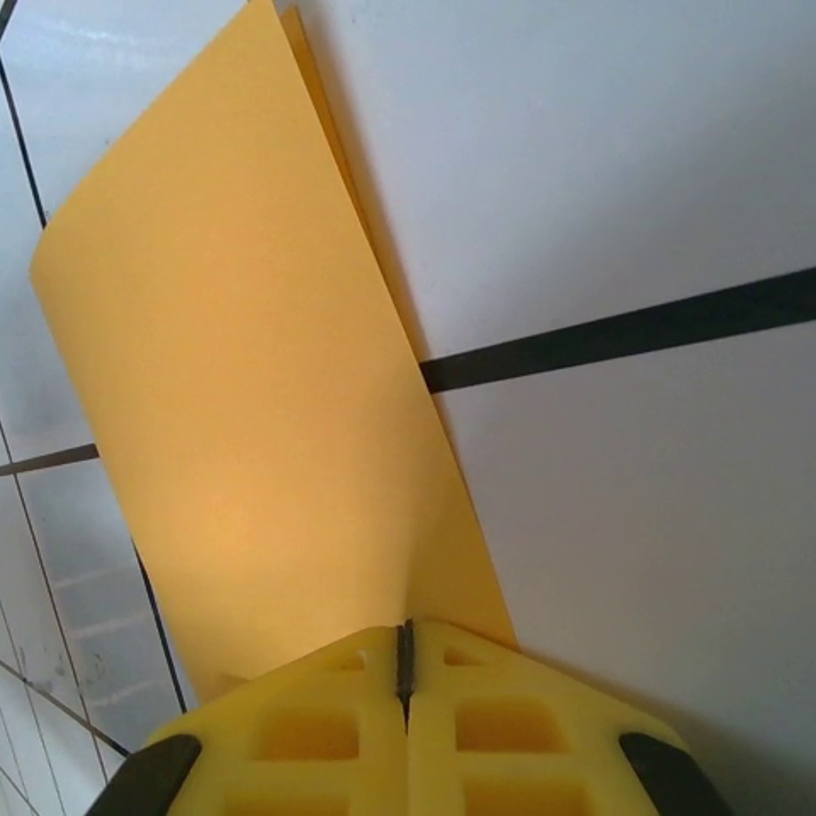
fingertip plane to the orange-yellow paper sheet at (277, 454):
1in
